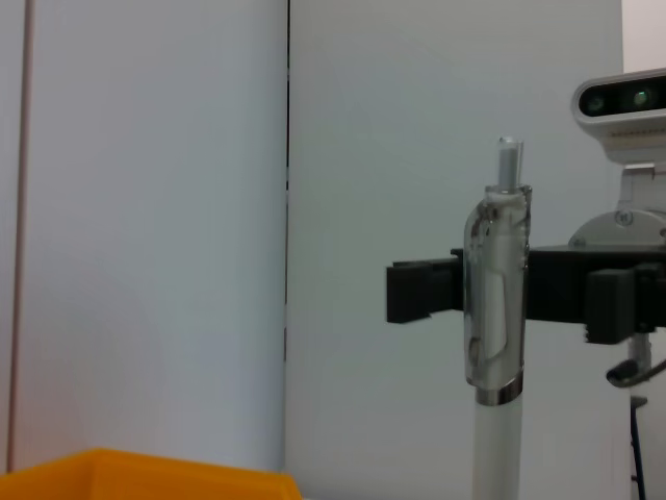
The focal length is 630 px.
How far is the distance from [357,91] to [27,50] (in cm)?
43.6

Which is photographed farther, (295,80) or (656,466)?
(656,466)

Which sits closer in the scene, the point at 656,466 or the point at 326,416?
the point at 326,416

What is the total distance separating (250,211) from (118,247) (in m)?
0.227

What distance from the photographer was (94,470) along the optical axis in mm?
512

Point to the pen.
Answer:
(498, 311)

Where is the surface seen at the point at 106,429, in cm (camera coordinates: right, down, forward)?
(-18.7, 15.1, 54.6)

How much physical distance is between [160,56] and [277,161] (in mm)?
243

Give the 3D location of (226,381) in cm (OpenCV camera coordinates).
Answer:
(-11.2, 14.5, 71.4)

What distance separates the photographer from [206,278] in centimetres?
68.0

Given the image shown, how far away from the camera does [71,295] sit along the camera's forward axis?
1.676 feet

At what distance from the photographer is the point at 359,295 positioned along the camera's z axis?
794mm

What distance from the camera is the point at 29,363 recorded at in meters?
0.475

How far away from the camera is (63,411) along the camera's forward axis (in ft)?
1.654

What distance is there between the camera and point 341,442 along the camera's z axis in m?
0.789

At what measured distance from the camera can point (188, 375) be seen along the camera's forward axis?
0.652 metres

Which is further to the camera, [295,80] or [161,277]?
[295,80]

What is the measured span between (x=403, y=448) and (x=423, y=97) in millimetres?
424
